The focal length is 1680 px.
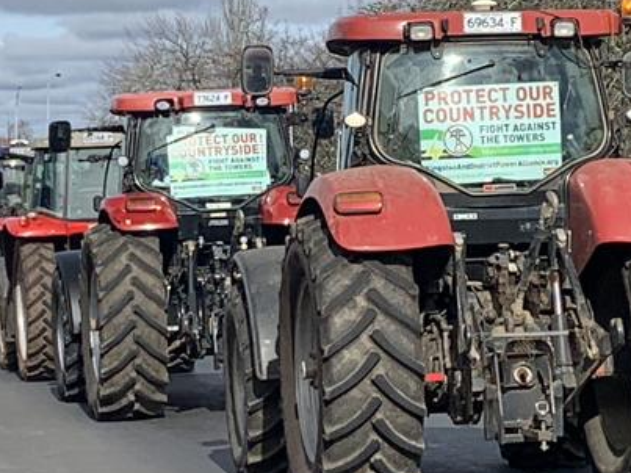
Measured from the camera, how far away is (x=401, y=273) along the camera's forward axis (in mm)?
7765

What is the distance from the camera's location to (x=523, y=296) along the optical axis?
26.5ft

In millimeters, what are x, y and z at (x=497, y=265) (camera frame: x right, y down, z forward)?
(888, 142, 8225)

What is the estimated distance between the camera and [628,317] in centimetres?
803

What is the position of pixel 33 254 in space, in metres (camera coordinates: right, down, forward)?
(-2.74, 0.18, 16.36)

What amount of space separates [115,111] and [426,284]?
6136mm

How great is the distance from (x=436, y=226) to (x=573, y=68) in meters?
1.63

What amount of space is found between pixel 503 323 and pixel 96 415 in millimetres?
5655

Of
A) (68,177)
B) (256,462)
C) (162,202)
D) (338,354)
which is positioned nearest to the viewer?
(338,354)

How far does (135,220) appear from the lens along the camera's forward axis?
12.7 meters

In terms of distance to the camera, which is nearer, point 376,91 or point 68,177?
point 376,91

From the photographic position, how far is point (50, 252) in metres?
16.5

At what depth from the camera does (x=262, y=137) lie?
1392 centimetres

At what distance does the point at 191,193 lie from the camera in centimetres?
1358

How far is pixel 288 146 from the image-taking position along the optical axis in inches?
549

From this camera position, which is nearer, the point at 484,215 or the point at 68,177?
the point at 484,215

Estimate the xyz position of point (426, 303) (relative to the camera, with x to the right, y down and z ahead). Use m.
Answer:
(0.55, 0.33, 8.26)

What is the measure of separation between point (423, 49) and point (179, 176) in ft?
17.1

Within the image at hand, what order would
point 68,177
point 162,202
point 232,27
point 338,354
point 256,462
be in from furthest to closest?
point 232,27, point 68,177, point 162,202, point 256,462, point 338,354

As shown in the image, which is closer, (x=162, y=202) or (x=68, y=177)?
(x=162, y=202)

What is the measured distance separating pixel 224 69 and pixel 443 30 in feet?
106

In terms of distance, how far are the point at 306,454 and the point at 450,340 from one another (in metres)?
1.05

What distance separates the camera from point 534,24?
28.7ft
